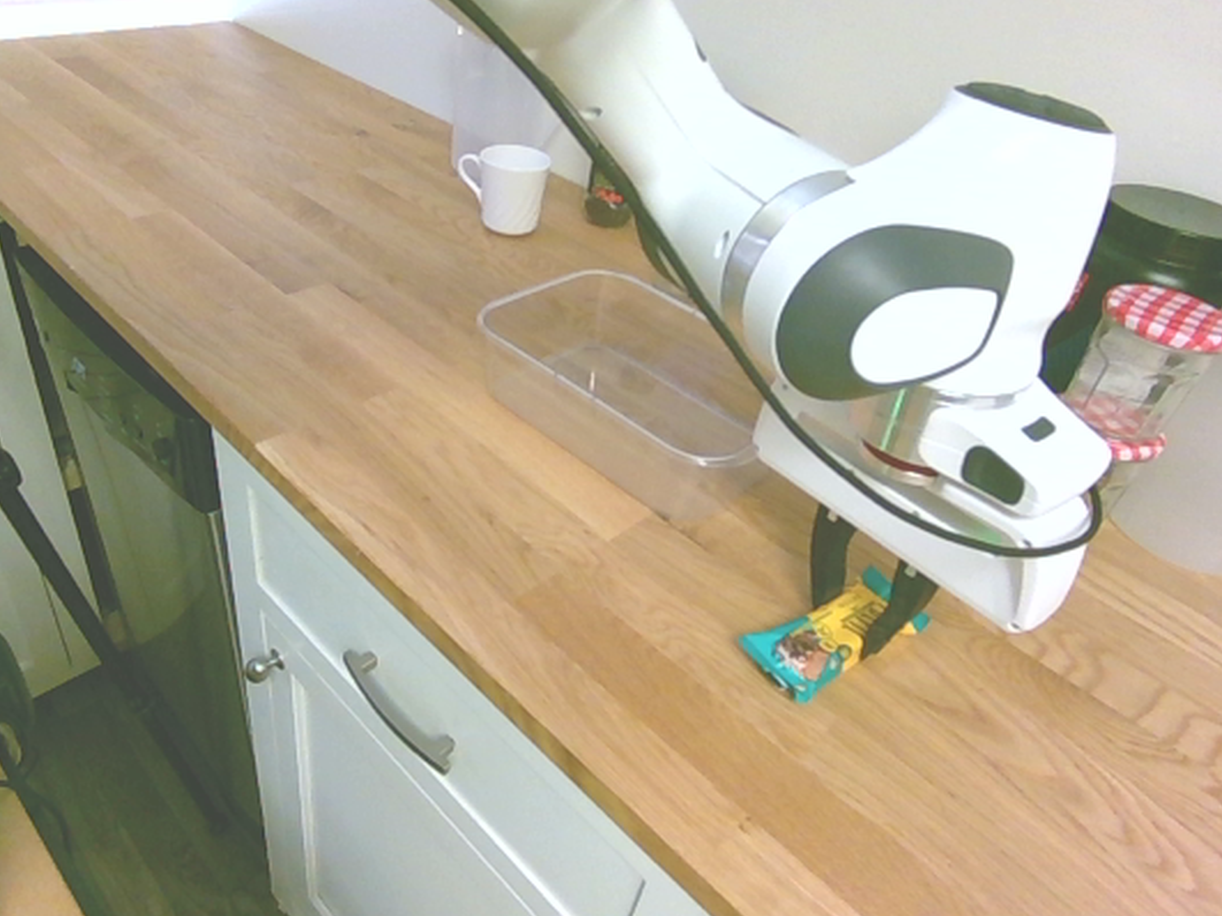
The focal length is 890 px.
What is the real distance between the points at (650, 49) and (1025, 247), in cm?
18.3
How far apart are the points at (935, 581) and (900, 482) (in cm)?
6.2
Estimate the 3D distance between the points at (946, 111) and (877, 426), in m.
0.157
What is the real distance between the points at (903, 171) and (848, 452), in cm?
19.6
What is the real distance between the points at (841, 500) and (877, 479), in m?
0.033
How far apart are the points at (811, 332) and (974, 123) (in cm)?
11.4
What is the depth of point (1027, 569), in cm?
44.2
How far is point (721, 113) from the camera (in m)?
0.432
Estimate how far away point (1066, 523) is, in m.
0.438
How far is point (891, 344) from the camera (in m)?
0.373
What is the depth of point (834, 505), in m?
0.547
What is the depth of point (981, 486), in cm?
43.9
